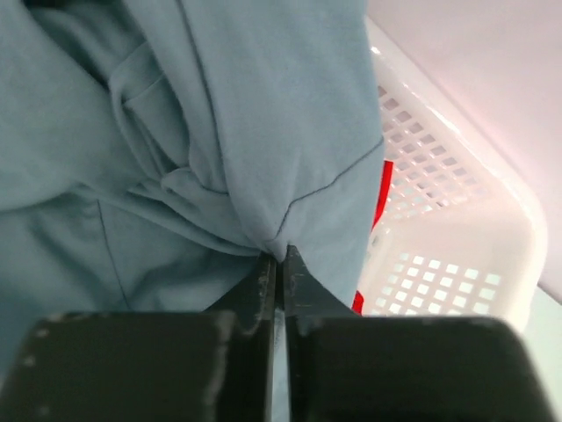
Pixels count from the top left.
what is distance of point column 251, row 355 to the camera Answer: 47 mm
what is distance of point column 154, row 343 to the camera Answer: 33 mm
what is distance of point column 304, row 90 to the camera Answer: 134 mm
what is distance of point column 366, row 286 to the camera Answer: 289 mm
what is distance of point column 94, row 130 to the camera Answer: 125 mm
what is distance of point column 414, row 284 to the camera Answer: 267 mm
